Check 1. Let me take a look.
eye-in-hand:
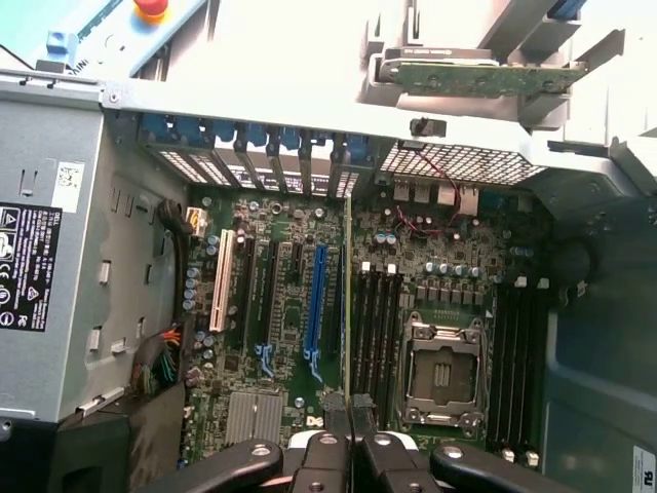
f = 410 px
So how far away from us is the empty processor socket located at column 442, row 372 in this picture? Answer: The depth is 0.351 m.
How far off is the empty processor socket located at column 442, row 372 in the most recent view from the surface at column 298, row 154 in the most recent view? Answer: approx 0.226 m
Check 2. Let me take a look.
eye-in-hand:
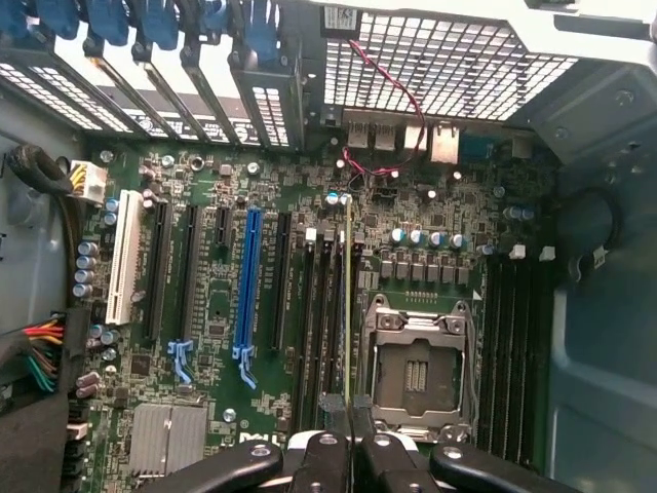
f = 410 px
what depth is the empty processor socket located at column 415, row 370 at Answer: 0.269 m or so.
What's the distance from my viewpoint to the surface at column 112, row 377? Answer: 0.265 m or so.
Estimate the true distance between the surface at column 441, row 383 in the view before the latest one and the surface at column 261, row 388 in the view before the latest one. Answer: ~0.156 m
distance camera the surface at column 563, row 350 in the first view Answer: Around 0.341 m.
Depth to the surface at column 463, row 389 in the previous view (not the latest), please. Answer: About 0.350 m from the camera.
